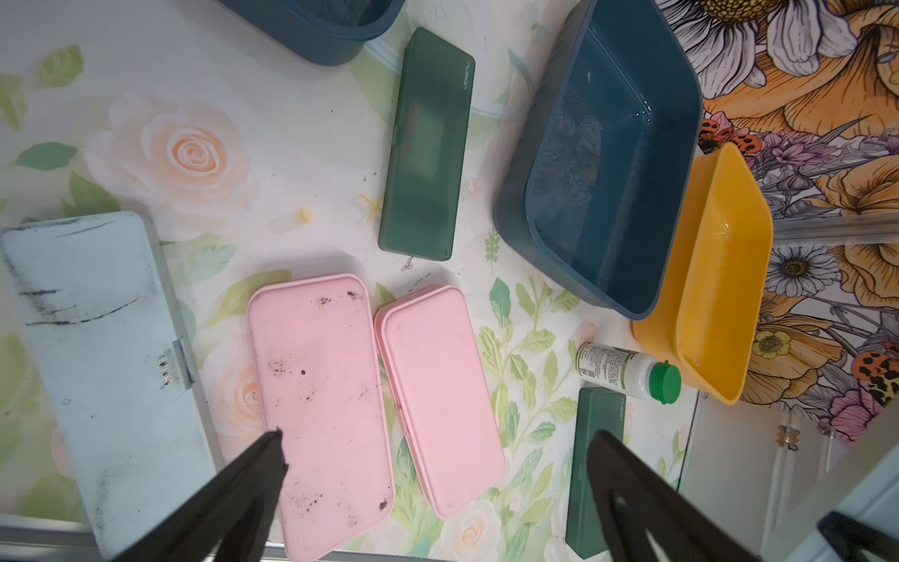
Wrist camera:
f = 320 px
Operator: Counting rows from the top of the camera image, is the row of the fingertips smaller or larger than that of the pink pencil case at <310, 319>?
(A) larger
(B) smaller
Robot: (A)
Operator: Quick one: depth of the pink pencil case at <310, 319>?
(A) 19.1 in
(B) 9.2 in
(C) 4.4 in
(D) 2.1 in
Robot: (B)
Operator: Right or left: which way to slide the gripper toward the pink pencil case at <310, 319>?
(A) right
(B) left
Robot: (B)
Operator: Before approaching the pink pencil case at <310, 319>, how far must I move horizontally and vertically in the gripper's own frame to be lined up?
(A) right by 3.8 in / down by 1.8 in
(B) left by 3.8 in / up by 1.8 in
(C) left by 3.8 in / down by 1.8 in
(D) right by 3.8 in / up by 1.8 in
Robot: (C)
